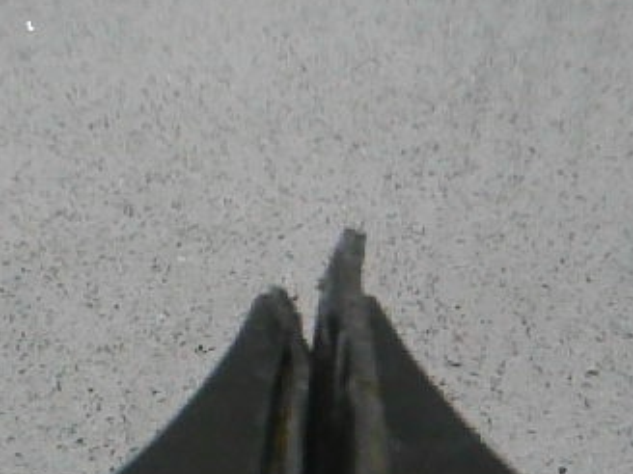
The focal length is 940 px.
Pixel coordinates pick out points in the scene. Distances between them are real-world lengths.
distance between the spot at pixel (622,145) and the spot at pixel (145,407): 239 millimetres
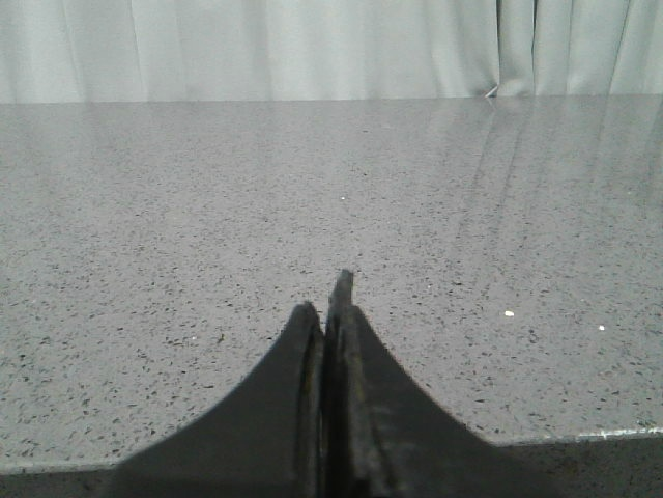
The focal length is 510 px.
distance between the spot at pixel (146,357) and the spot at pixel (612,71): 805 millimetres
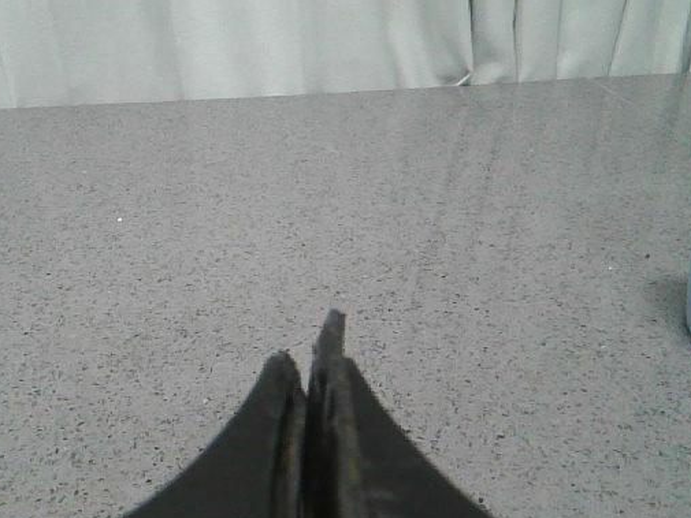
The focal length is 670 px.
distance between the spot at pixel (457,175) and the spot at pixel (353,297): 211 millimetres
